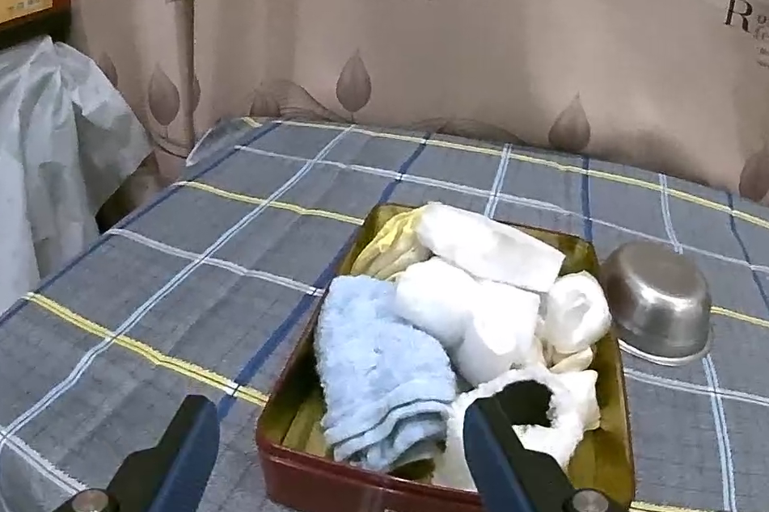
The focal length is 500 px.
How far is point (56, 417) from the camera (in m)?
0.257
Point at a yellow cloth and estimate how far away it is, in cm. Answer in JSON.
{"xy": [389, 238], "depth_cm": 31.5}
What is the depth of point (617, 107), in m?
0.507
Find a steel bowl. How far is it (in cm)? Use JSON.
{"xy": [660, 299], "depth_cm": 30.7}
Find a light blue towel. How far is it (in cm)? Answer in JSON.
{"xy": [381, 367], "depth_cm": 24.4}
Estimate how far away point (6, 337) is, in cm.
31.3
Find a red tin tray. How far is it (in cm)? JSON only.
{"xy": [405, 509], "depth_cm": 20.0}
